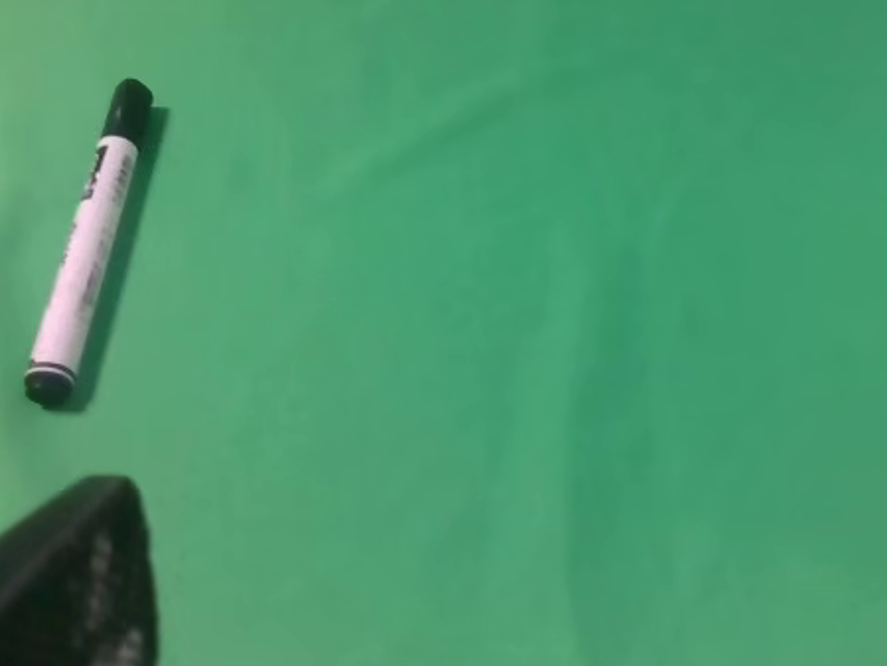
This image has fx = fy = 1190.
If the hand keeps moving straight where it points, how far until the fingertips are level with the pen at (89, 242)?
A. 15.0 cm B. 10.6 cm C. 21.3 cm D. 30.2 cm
D
